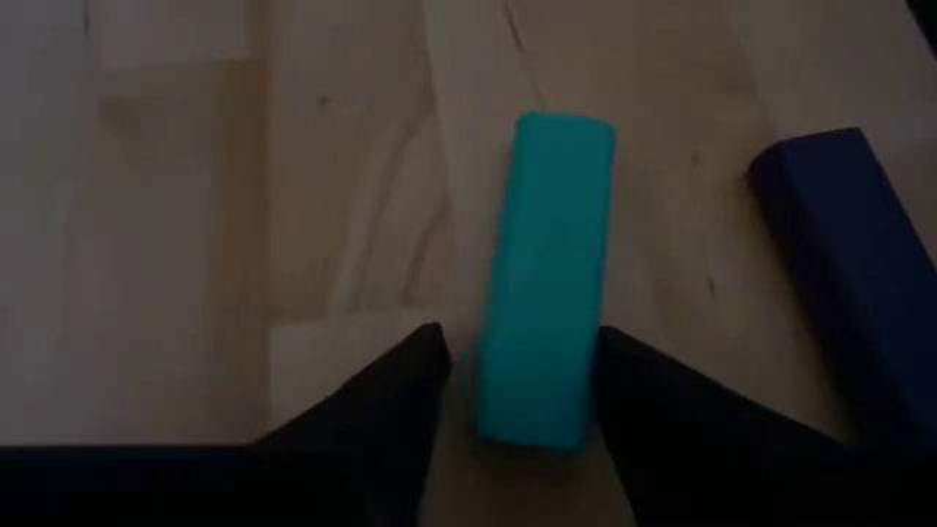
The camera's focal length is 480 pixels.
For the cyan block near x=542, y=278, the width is 2.0 centimetres.
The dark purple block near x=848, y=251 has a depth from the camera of 9.7 centimetres.
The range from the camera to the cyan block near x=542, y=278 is 8.8 centimetres.
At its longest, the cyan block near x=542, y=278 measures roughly 6.4 centimetres.
